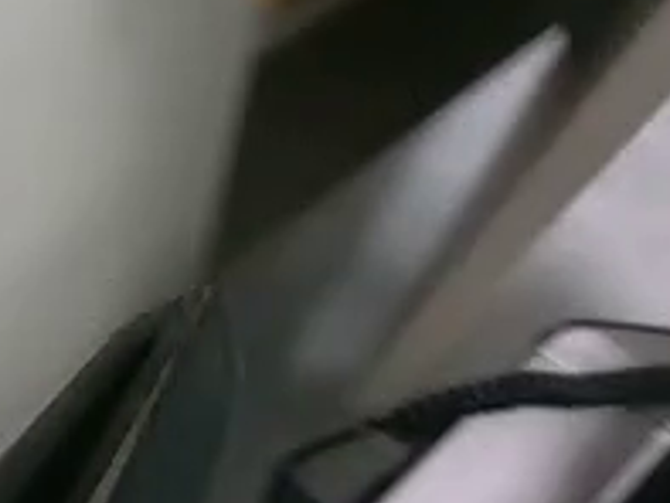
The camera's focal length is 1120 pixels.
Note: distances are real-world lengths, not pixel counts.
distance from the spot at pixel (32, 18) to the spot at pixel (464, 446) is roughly 0.343 m
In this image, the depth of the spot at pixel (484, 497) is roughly 0.567 m.
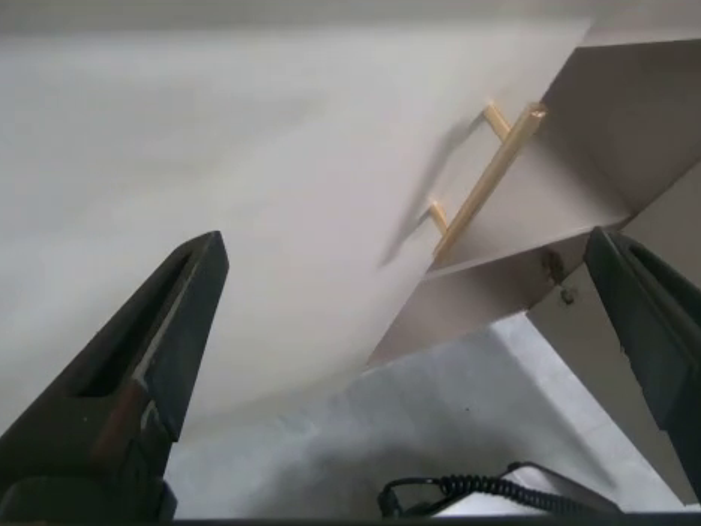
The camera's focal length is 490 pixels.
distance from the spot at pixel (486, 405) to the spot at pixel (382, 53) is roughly 0.801 m
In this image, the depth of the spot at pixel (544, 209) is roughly 0.630 m.
